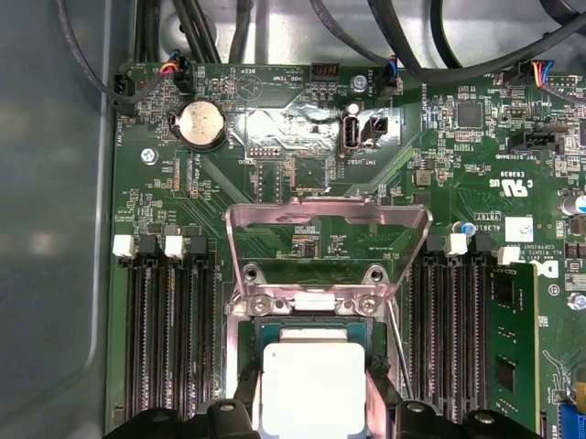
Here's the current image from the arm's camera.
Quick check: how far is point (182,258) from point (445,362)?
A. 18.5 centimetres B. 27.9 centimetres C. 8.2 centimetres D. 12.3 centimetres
D
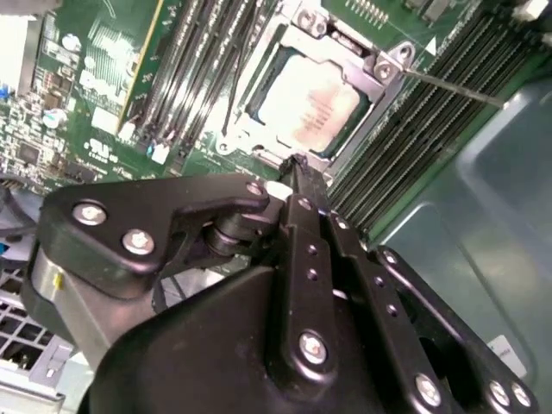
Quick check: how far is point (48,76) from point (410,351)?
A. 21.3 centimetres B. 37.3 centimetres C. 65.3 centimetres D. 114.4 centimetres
A
